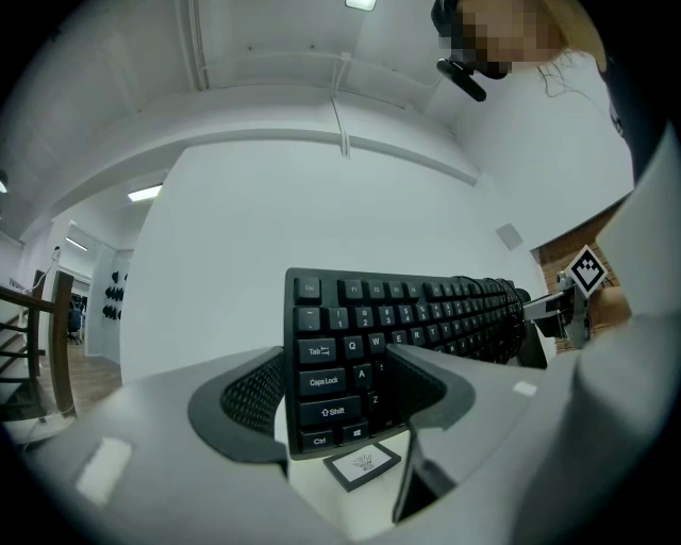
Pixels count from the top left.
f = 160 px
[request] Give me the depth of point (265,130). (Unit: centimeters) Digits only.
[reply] 69.5
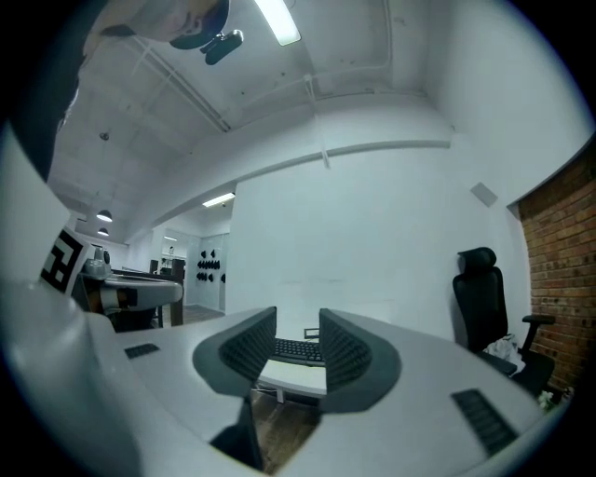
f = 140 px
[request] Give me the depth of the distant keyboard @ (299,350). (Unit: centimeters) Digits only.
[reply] 47.4
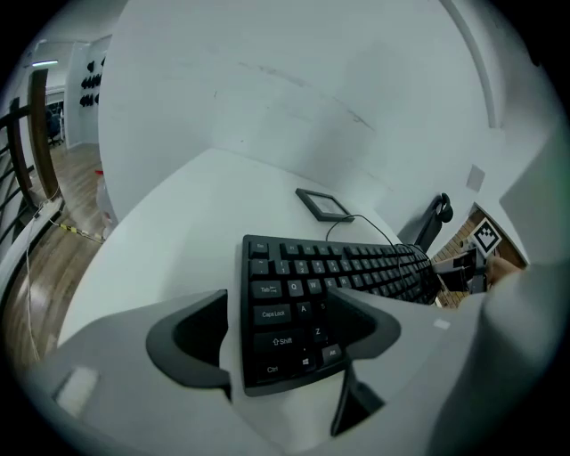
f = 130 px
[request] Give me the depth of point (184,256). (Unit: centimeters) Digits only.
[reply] 12.0
